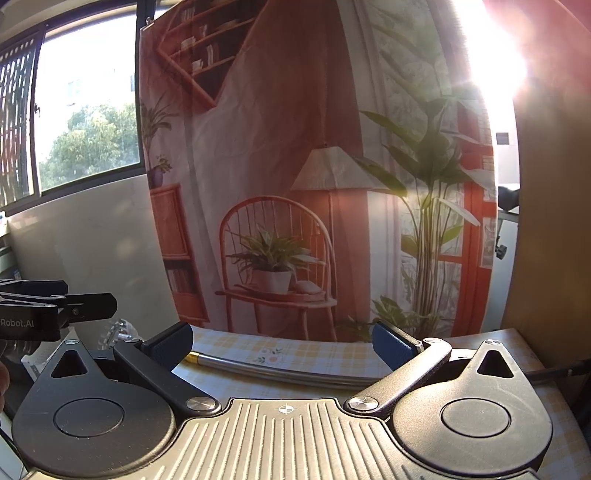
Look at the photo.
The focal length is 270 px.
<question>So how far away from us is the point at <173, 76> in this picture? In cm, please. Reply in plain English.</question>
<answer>The depth of the point at <173, 76> is 81.9cm.</answer>
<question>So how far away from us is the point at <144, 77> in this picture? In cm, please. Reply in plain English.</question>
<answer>The depth of the point at <144, 77> is 87.0cm.</answer>
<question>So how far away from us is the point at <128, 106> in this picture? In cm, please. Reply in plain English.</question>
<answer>The depth of the point at <128, 106> is 118.4cm.</answer>
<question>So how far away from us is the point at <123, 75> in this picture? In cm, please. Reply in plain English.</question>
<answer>The depth of the point at <123, 75> is 111.7cm.</answer>
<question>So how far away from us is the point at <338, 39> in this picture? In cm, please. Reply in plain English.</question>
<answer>The depth of the point at <338, 39> is 59.5cm.</answer>
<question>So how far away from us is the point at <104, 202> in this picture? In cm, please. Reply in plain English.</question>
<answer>The depth of the point at <104, 202> is 114.1cm.</answer>
